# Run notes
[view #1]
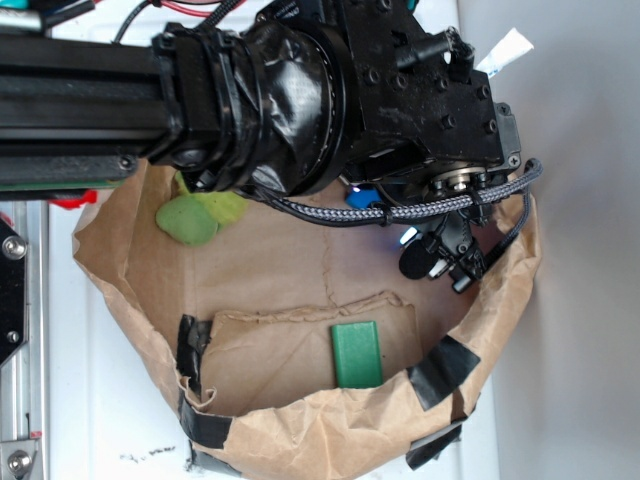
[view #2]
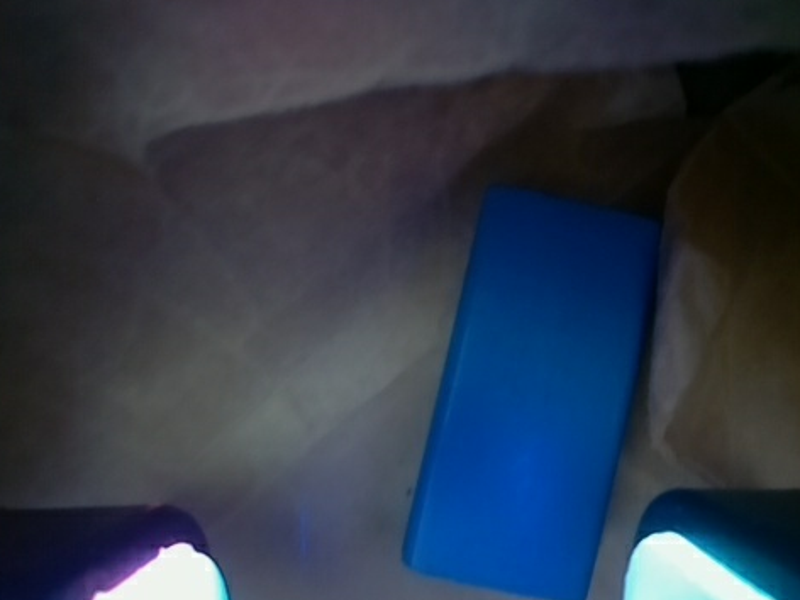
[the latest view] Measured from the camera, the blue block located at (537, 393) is 0.089 m away.
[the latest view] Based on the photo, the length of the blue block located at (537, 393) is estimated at 0.063 m.
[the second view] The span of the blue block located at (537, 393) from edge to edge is 0.030 m.
